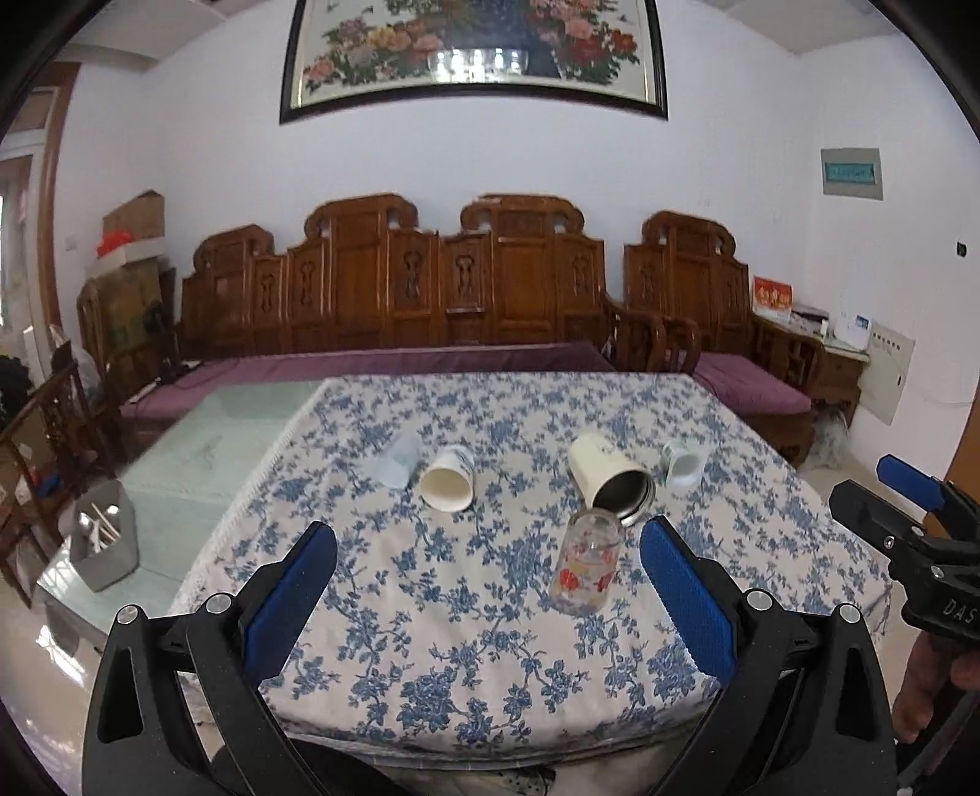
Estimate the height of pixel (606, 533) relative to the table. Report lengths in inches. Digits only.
4.0
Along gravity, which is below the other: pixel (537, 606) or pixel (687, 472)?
pixel (537, 606)
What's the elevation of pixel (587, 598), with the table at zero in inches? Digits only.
1.2
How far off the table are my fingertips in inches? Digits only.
10.0
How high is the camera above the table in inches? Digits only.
13.6
